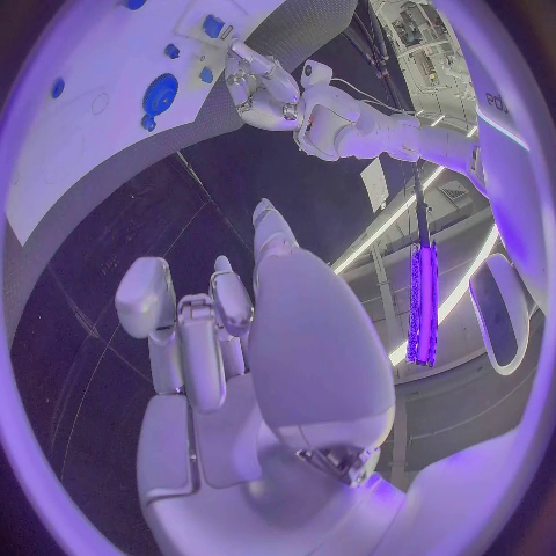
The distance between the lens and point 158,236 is 685 mm.
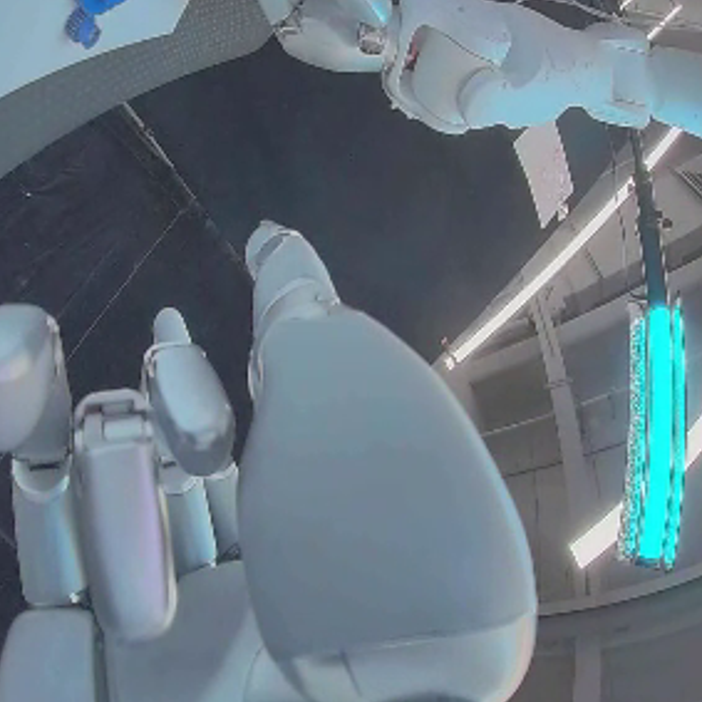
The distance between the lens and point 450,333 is 1384 mm.
